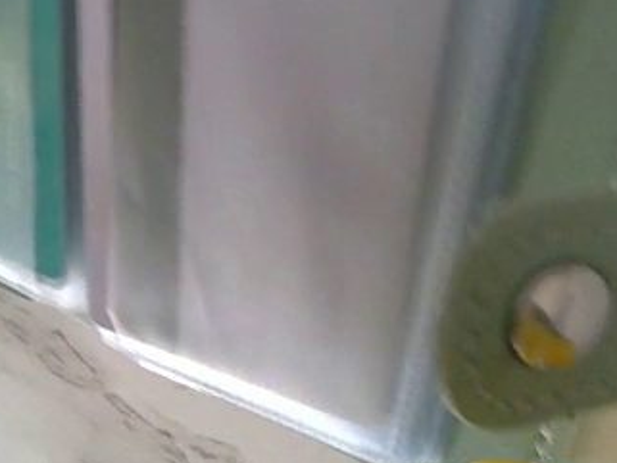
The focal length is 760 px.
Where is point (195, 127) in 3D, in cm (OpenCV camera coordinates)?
(-1.6, -1.5, 10.8)

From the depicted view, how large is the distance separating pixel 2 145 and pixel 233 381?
0.058 meters

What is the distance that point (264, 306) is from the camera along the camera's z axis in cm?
11.4

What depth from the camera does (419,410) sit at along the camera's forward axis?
112 millimetres

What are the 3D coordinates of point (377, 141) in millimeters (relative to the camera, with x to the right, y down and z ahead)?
(9, -12, 98)

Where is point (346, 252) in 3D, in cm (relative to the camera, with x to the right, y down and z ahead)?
(0.5, 0.3, 10.5)

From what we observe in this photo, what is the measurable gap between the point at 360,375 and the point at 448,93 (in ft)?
0.141

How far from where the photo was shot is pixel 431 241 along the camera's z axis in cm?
10.0

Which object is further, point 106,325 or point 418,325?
point 106,325

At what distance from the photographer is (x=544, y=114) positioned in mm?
96

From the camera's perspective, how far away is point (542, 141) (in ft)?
0.320

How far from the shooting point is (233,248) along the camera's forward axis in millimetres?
112

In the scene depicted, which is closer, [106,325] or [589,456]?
[589,456]

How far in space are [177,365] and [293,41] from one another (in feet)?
0.193

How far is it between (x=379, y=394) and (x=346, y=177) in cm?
3.3

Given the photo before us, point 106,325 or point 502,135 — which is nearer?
point 502,135

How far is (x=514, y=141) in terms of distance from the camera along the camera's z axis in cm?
9.5

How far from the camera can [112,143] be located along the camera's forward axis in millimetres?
116

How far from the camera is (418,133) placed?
0.096 meters

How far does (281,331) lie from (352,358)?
0.011 m
